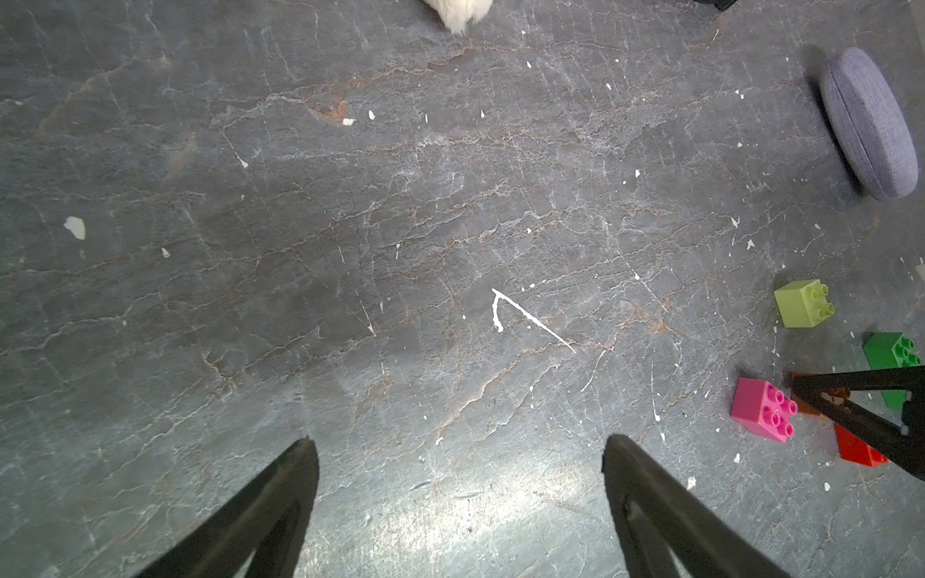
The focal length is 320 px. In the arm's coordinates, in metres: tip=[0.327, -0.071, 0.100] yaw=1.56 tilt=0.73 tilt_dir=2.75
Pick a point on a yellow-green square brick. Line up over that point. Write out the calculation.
Yellow-green square brick: pixel (804, 308)
Going straight down, the gripper lands at: (411, 408)
Error right in the picture ≈ 0.327 m
Error up in the picture ≈ 0.060 m
Picture right, in the arm's axes = (cos(yaw), sin(yaw)) = (cos(1.56), sin(1.56)) = (0.011, 1.000)
Picture up, in the arm's axes = (-sin(yaw), cos(yaw)) = (-1.000, 0.011)
Move = error right · picture right + error up · picture up = 0.327 · (0.011, 1.000) + 0.060 · (-1.000, 0.011) = (-0.056, 0.328) m
New position = tip + move = (0.327, -0.071) + (-0.056, 0.328) = (0.271, 0.257) m
Distance to move = √((-0.056)² + 0.328²) = 0.333 m
Lined up to begin with (within 0.02 m)? 0.333 ≥ 0.02, so no
